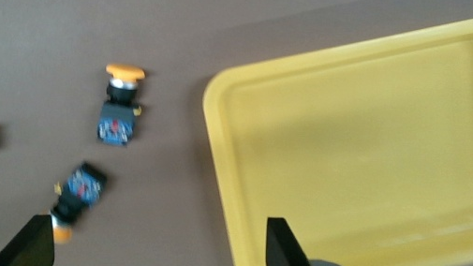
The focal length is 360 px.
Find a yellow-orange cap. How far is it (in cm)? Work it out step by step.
Location: (124, 72)
Opposite edges: (106, 70), (144, 76)
Span in the image = √((144 - 106)² + (76 - 70)²) = 38 px
Physical span ≈ 3.8 cm
Depth = focal length · physical span / span in the image = 360 · 3.8 / 38 = 36.0 cm
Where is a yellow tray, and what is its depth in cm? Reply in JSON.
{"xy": [352, 140], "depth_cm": 39.9}
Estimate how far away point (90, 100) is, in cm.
38.9
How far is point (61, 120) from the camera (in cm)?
39.0
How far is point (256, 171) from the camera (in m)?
0.401
